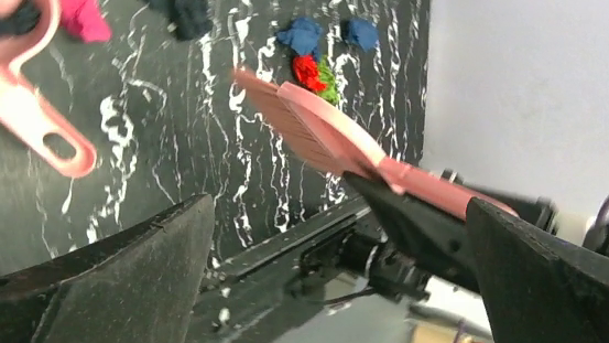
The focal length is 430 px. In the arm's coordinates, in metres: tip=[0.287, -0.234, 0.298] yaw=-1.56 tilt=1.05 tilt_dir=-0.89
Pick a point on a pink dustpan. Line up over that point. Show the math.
Pink dustpan: pixel (30, 117)
Where the gripper would land: (45, 114)
Offset right in the image ≈ -0.008 m
Offset up in the image ≈ -0.001 m
Image right, in the arm's axes = (cos(yaw), sin(yaw)) = (cos(-1.56), sin(-1.56)) = (0.011, -1.000)
Image up, in the arm's axes = (-sin(yaw), cos(yaw)) = (1.000, 0.011)
Move = offset right × image right + offset up × image up = -0.008 × (0.011, -1.000) + (-0.001) × (1.000, 0.011) = (-0.001, 0.008) m
New position = tip + move = (0.287, -0.234) + (-0.001, 0.008) = (0.286, -0.226) m
Distance to move = √((-0.001)² + 0.008²) = 0.008 m
Lined up before moving (within 0.02 m)? 0.008 < 0.02, so yes
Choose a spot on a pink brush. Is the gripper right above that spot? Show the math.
Pink brush: pixel (319, 132)
Where the gripper would land: (45, 114)
Offset right in the image ≈ 0.087 m
Offset up in the image ≈ -0.005 m
Image right, in the arm's axes = (cos(yaw), sin(yaw)) = (cos(-1.56), sin(-1.56)) = (0.011, -1.000)
Image up, in the arm's axes = (-sin(yaw), cos(yaw)) = (1.000, 0.011)
Move = offset right × image right + offset up × image up = 0.087 × (0.011, -1.000) + (-0.005) × (1.000, 0.011) = (-0.004, -0.087) m
New position = tip + move = (0.287, -0.234) + (-0.004, -0.087) = (0.283, -0.321) m
Distance to move = √((-0.004)² + (-0.087)²) = 0.087 m
Lined up (within 0.02 m)? 0.087 ≥ 0.02, so no
